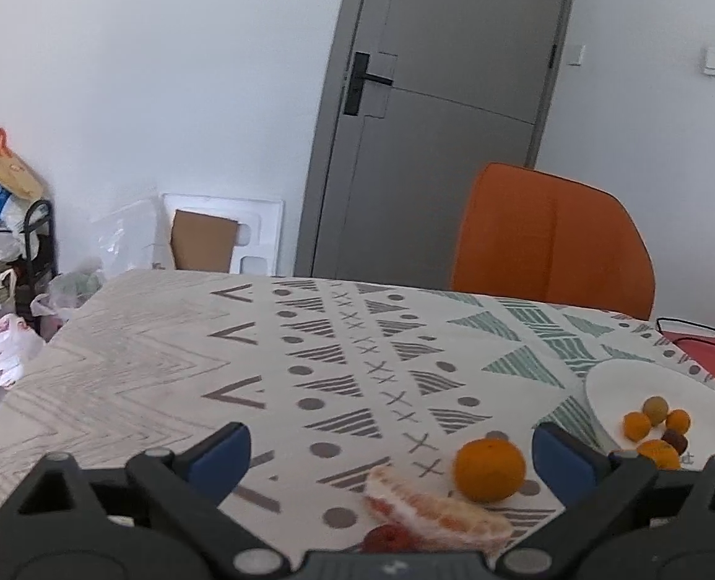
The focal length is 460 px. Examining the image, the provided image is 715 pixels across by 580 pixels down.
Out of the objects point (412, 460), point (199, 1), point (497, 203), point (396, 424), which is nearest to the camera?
point (412, 460)

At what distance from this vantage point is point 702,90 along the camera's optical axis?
882 mm

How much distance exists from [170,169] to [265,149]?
35.2cm

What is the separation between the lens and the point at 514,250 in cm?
78.5

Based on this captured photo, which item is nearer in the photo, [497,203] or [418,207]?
[497,203]

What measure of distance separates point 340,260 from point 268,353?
1.402 metres

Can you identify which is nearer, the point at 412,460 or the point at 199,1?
the point at 412,460

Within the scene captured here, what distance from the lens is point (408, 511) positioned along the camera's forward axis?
21.3 cm

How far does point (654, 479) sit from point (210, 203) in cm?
165.0

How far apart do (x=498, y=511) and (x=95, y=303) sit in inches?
14.87

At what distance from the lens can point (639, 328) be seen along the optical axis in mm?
544

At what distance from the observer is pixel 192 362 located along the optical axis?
1.080ft

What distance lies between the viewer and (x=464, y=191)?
5.662 feet

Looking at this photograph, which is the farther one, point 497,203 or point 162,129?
point 162,129

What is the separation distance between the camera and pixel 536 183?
82.3 cm

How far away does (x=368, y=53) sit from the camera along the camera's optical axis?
146.7cm

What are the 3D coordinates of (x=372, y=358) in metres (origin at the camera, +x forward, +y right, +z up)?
(0.375, 0.012, -0.056)

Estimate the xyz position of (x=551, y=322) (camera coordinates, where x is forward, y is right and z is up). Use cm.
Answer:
(51.3, 23.1, -3.7)

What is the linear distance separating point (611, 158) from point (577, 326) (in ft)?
3.440

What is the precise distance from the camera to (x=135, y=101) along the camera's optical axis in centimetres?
139.4

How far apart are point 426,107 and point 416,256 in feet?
1.900

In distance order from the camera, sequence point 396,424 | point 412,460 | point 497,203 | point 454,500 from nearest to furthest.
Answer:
point 454,500 → point 412,460 → point 396,424 → point 497,203

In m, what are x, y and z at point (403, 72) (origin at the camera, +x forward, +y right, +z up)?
(1.514, 0.153, 0.783)
